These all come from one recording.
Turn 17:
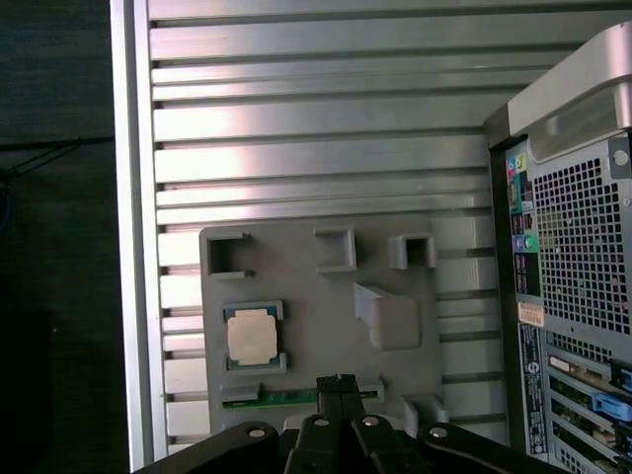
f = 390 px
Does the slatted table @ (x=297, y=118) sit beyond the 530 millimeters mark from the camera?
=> no
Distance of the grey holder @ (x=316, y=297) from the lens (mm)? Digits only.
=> 366
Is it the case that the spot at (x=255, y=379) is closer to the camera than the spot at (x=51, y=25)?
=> yes
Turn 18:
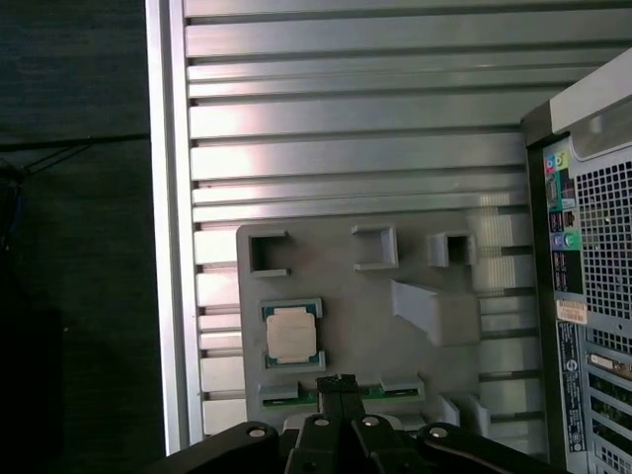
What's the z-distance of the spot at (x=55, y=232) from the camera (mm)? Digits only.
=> 1206
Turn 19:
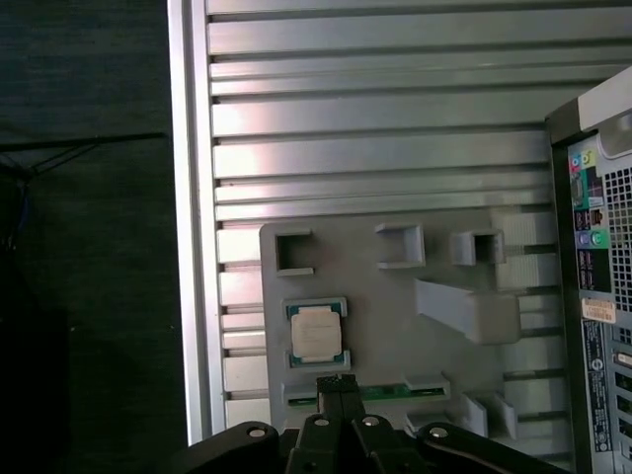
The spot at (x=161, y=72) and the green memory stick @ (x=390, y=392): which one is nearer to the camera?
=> green memory stick @ (x=390, y=392)
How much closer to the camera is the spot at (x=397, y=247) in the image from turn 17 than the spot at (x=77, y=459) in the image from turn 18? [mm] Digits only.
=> 828
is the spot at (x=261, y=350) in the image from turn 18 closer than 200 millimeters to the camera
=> no
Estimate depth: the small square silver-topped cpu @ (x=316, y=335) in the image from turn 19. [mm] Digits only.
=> 345
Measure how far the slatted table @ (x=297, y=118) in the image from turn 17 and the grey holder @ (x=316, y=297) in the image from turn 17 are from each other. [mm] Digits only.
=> 172
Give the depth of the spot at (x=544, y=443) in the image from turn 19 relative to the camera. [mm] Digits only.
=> 367
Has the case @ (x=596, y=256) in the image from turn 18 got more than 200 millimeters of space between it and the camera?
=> yes
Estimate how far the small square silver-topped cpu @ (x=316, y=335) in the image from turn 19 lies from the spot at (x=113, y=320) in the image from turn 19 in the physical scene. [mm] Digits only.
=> 1058
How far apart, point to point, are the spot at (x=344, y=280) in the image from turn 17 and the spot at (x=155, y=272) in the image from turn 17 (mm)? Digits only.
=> 179
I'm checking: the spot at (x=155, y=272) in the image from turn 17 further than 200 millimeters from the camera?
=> yes
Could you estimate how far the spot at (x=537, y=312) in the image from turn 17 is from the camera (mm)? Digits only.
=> 325
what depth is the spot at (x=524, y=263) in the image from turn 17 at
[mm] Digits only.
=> 341
